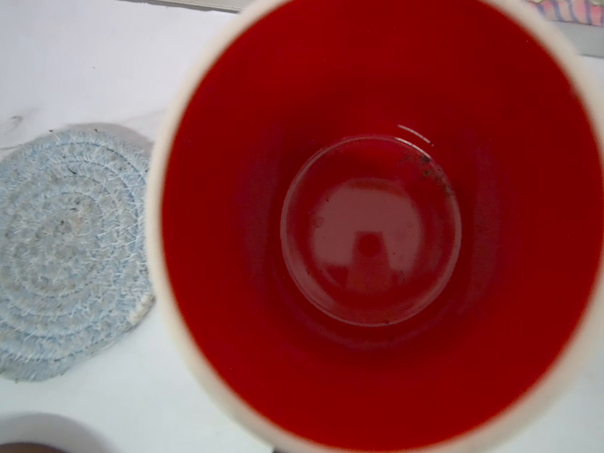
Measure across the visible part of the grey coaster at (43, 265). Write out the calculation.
Physical size: about 10.4 cm
Edges: (41, 137), (49, 377)
Apparent size = sqrt((49 - 41)^2 + (377 - 137)^2) = 240 px
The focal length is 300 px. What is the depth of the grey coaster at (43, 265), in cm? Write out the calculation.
Distance from the camera = focal length * physical size / apparent size = 300 * 10.4 / 240 = 13.0 cm
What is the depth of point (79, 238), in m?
0.137
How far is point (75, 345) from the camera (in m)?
0.128
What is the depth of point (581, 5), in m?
0.184
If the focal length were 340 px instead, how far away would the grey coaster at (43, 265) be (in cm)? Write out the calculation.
Distance from the camera = focal length * physical size / apparent size = 340 * 10.4 / 240 = 14.7 cm
